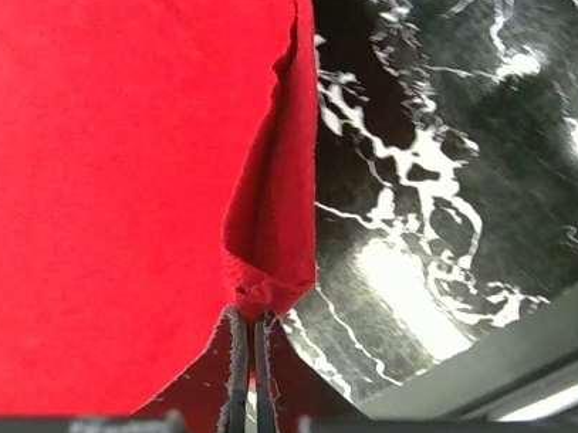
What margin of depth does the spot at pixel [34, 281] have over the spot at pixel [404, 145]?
5.7 in.
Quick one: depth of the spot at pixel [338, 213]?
12.3 in.
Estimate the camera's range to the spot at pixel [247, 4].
11.7 in.
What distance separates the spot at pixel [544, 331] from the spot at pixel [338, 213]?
4.8 in.
